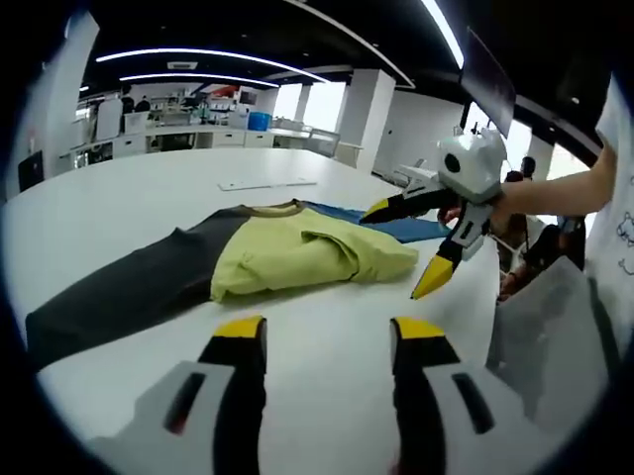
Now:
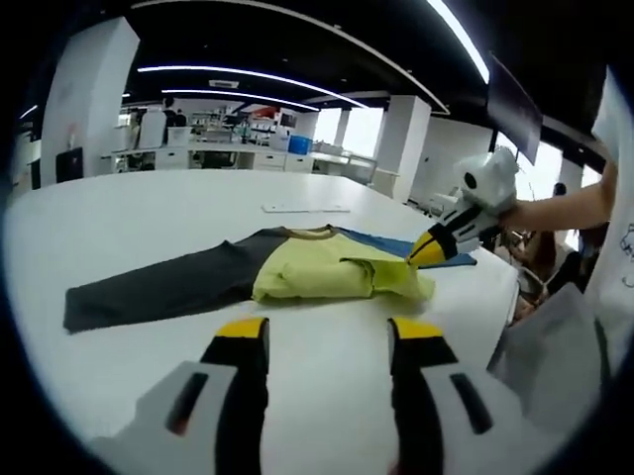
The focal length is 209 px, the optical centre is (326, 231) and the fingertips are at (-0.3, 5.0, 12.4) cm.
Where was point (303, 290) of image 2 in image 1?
[272, 280]
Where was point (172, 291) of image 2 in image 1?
[124, 300]
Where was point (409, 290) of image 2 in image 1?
[391, 268]
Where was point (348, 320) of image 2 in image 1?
[329, 308]
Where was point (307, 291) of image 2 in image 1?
[277, 281]
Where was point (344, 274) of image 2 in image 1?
[316, 256]
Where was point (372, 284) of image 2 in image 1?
[351, 266]
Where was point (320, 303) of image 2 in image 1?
[295, 294]
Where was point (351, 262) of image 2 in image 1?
[322, 241]
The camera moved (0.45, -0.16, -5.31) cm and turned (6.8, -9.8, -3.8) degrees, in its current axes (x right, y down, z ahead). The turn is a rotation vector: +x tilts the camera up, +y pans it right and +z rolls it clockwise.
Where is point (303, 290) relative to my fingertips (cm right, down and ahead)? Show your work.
Match in image 1: (272, 280)
Lens distortion: small
Without the rotation = (272, 280) rotated by (-6.8, 9.8, 3.8) degrees = (304, 303)
Parallax in y = 303 − 290 = 13 px
Pixels from centre = 303 − 231 = 72 px
Depth = (focal length × move down − pixels from centre × move ahead) ÷ parallax = (209 × (-0.16) − 72 × (-5.31)) ÷ 13 = (-33.44 − (-382.32)) ÷ 13 = 348.88 ÷ 13 = 26.8 cm
Right of the camera ≈ -3.1 cm
Down from the camera ≈ 7.8 cm
Offset = (right, down, depth) − fingertips = (-3.1, 7.8, 26.8) − (-0.3, 5.0, 12.4) = (-2.8, 2.8, 14.4) cm
Between the fingers? no
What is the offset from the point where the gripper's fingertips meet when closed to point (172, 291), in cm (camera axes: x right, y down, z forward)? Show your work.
Match in image 1: (124, 300)
Lens distortion: too large to triangulate
Depth ≈ 21.5 cm
Right of the camera ≈ -20.5 cm
Down from the camera ≈ 8.1 cm
Offset = (right, down, depth) − fingertips = (-20.5, 8.1, 21.5) − (-0.3, 5.0, 12.4) = (-20.2, 3.1, 9.1) cm
Between the fingers? no
